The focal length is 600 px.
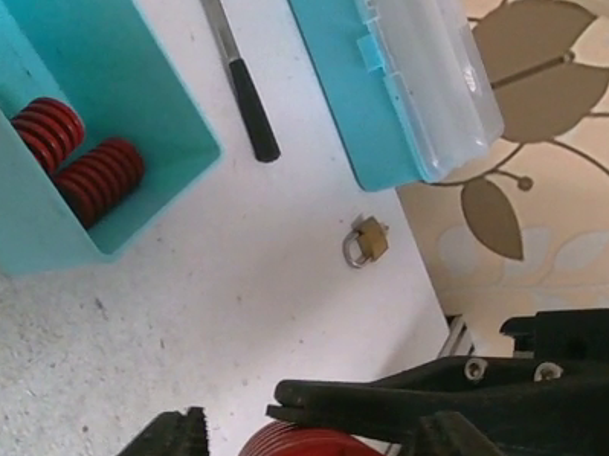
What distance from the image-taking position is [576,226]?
66.3 centimetres

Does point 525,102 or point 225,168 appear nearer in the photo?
point 225,168

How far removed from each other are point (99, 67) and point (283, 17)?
0.956 feet

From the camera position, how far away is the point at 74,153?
1.047 feet

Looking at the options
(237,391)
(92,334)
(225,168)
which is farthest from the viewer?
(225,168)

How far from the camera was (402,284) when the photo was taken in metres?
0.637

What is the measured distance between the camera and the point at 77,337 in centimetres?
29.6

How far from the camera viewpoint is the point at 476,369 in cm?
14.8

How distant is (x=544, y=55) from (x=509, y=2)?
68mm

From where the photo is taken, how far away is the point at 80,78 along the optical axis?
322 millimetres

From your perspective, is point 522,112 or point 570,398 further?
point 522,112

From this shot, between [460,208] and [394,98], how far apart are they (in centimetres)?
22.1

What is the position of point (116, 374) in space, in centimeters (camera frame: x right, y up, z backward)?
(-9.8, -7.6, -30.9)

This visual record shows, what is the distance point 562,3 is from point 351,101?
24.4cm

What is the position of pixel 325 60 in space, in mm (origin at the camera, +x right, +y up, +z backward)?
(21, 162, -577)

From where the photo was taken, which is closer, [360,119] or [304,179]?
[304,179]

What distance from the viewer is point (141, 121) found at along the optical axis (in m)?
0.319

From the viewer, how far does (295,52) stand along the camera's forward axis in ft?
1.857

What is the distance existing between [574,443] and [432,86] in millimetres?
474

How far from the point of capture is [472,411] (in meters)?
0.115

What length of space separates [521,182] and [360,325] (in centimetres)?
28.0

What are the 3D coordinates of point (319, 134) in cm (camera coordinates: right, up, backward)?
(1.5, 8.8, -56.6)

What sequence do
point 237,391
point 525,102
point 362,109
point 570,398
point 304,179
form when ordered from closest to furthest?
point 570,398, point 237,391, point 304,179, point 362,109, point 525,102
